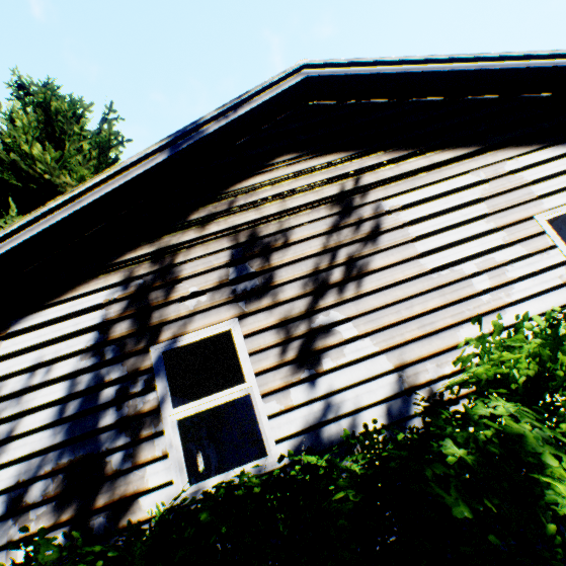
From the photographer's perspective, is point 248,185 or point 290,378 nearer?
point 290,378

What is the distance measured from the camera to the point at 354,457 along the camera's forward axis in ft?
6.91

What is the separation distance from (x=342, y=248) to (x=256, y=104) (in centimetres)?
234

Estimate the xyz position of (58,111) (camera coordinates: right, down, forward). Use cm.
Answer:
(-907, -690, 1335)

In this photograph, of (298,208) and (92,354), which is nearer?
(92,354)

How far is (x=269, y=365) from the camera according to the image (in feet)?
11.7

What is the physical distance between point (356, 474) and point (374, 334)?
225 cm

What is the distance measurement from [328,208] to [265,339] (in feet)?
6.44

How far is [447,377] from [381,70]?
4.25 metres

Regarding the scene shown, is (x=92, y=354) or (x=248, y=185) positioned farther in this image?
(x=248, y=185)

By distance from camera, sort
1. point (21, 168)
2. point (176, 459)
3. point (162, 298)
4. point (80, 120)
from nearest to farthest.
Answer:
point (176, 459) → point (162, 298) → point (21, 168) → point (80, 120)

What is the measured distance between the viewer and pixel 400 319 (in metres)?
3.68

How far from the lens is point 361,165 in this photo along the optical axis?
15.2 ft

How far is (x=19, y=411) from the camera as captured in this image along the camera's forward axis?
11.5 ft

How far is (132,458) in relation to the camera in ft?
10.7

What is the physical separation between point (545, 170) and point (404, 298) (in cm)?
285

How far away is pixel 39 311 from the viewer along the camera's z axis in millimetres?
3982

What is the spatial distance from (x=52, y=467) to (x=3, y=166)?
12.7 meters

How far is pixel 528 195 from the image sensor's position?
4270mm

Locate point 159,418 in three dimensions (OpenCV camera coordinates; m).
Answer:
(-1.29, 1.42, 3.40)

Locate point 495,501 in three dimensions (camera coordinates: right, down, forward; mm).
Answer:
(823, 847, 1227)

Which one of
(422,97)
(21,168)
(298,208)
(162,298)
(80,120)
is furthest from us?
(80,120)

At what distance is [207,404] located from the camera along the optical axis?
11.4 feet
